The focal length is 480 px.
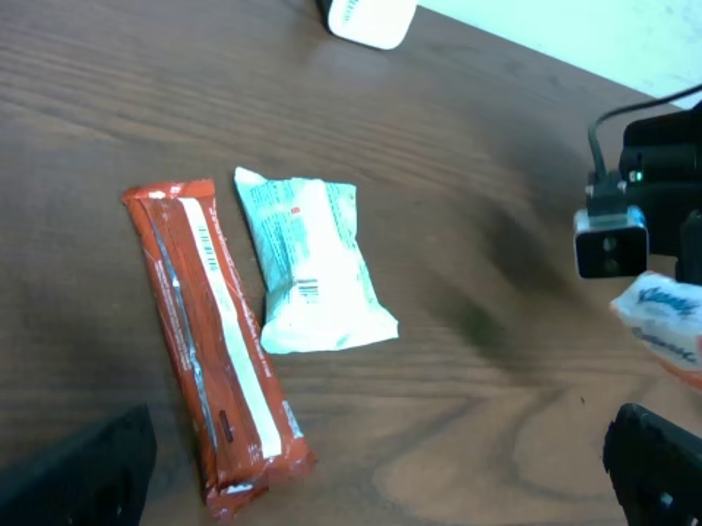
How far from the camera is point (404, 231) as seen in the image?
0.361 meters

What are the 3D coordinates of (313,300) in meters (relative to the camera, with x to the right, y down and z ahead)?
(-0.019, 0.019, 0.249)

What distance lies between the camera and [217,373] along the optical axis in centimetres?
22.5

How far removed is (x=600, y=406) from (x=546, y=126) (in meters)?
0.373

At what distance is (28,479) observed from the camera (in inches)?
2.61

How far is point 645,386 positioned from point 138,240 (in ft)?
1.298

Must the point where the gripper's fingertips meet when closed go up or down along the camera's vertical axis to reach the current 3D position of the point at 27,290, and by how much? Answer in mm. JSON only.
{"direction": "up", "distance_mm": 21}

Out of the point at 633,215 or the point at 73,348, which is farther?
the point at 633,215

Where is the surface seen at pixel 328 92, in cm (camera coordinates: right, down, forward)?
(-1.9, -15.0, 41.9)

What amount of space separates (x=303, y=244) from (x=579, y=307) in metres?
0.268

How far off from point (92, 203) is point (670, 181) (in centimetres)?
33.9

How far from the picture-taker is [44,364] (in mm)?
212

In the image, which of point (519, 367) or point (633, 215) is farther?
point (519, 367)

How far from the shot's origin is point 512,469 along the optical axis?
0.283m

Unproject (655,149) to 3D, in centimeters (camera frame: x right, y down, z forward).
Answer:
(20.9, -7.8, 31.3)

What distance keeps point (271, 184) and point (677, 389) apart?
15.08 inches

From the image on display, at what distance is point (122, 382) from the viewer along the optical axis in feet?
0.727

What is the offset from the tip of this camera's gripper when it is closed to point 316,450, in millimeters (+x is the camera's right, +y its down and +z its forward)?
(-21, 61, 146)

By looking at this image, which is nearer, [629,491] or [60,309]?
[629,491]

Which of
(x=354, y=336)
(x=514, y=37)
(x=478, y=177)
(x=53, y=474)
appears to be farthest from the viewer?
(x=514, y=37)

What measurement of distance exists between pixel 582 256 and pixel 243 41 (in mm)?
322

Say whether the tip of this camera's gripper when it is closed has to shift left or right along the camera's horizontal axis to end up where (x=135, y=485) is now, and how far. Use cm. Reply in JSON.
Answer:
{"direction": "left", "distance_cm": 4.5}

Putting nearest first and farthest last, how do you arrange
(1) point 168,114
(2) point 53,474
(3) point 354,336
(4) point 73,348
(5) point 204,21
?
(2) point 53,474 < (4) point 73,348 < (3) point 354,336 < (1) point 168,114 < (5) point 204,21

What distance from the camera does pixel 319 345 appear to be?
10.28 inches

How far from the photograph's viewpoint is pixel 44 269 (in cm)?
23.5

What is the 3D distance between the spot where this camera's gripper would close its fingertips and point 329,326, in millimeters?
160

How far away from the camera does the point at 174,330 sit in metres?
0.232
